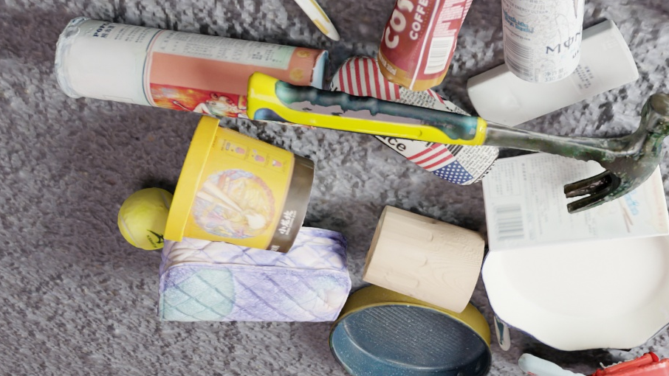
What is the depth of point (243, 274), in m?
0.679
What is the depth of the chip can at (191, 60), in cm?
57.6
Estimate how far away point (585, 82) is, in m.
0.553
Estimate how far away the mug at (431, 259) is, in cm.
70.4
